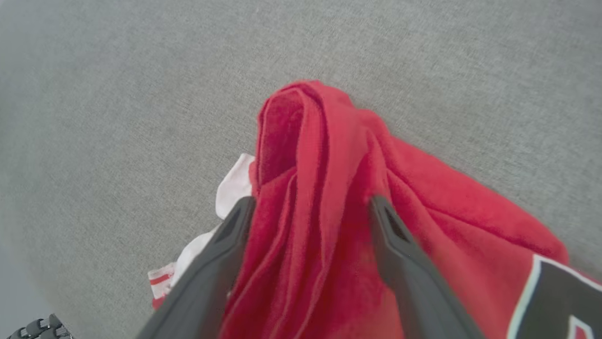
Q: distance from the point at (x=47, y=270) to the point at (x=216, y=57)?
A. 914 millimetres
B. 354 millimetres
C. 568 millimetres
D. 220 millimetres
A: D. 220 millimetres
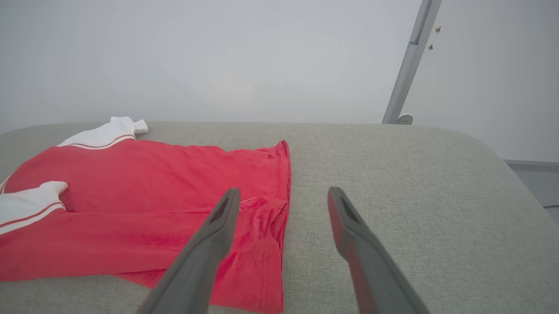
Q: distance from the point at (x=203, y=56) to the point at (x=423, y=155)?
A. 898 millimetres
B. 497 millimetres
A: B. 497 millimetres
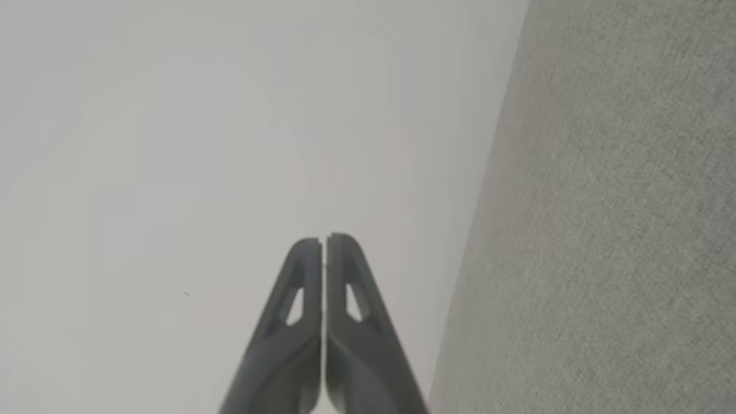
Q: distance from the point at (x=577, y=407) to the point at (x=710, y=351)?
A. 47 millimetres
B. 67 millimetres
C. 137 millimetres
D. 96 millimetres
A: D. 96 millimetres
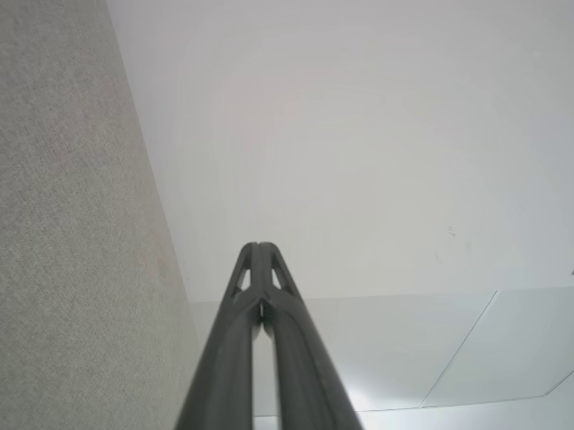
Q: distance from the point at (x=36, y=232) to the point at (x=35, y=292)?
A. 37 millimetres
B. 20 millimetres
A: A. 37 millimetres
